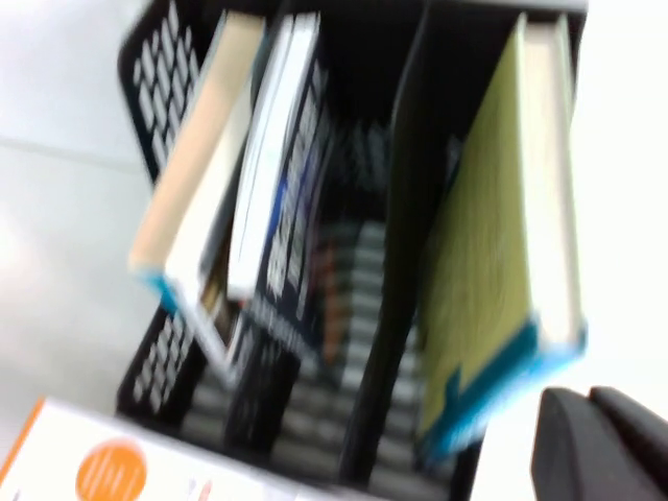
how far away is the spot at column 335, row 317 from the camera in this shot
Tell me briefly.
Around 53.8 centimeters.
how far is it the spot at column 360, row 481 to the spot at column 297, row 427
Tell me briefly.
Somewhere around 8.9 centimeters.
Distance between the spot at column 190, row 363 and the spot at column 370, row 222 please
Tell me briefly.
Just about 20.1 centimeters.
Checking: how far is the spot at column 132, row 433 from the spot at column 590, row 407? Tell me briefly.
Looks like 41.7 centimeters.
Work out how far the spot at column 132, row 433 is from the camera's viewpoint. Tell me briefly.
About 46.4 centimeters.
